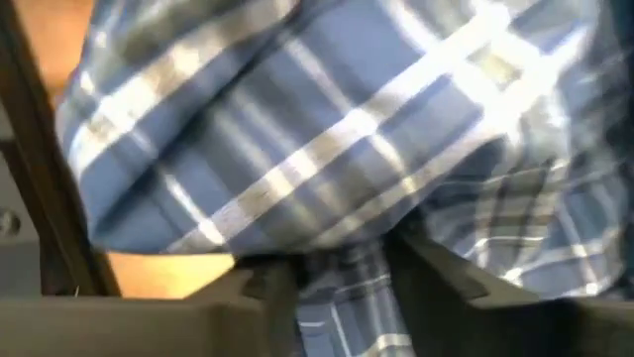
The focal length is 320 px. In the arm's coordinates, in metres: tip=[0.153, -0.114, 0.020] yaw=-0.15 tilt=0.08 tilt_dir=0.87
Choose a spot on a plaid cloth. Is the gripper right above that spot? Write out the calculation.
Plaid cloth: at (275, 122)
Where the gripper would land: (348, 237)
Offset right in the picture ≈ -0.020 m
Offset up in the picture ≈ 0.041 m
Picture right, in the arm's axes = (cos(yaw), sin(yaw)) = (cos(-0.15), sin(-0.15)) = (0.989, -0.149)
Picture up, in the arm's axes = (-sin(yaw), cos(yaw)) = (0.149, 0.989)
Move = offset right × picture right + offset up × picture up = -0.020 × (0.989, -0.149) + 0.041 × (0.149, 0.989) = (-0.014, 0.044) m
Target = tip + move = (0.153, -0.114) + (-0.014, 0.044) = (0.139, -0.070) m
Length of the move = √((-0.014)² + 0.044²) = 0.046 m
Lined up (within 0.02 m)? 0.046 ≥ 0.02, so no
